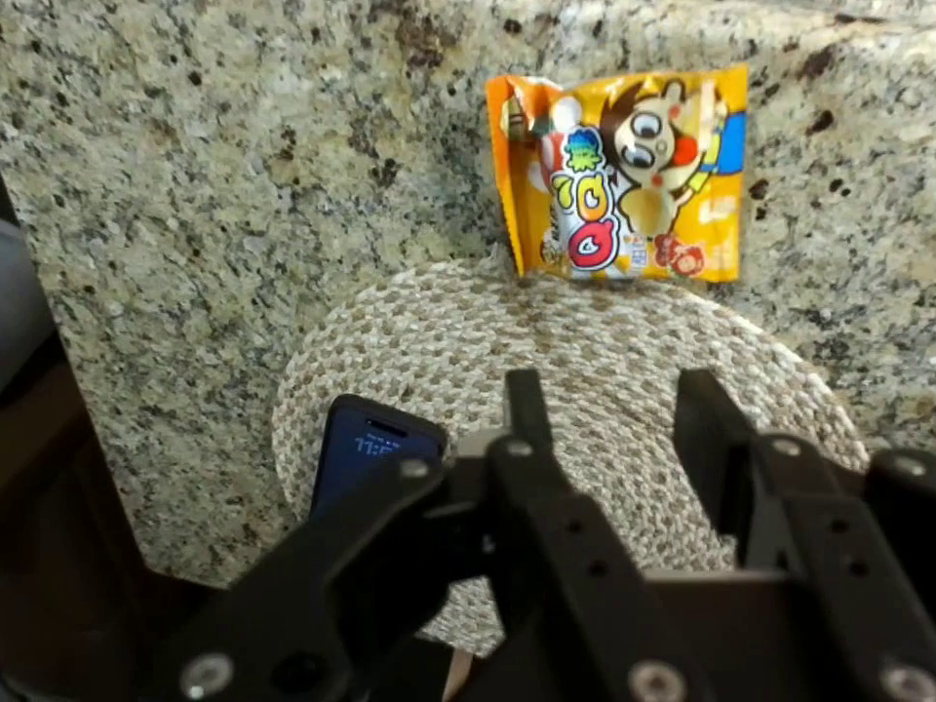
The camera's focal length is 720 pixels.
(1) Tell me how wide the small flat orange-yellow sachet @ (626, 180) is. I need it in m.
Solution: My estimate is 0.105 meters.
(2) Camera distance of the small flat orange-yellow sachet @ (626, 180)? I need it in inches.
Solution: 12.0 inches, roughly.
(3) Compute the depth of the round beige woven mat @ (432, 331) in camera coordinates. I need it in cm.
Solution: Close to 40.2 centimeters.
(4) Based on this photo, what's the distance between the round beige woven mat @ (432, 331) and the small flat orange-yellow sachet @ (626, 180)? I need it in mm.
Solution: Best guess: 146 millimeters.
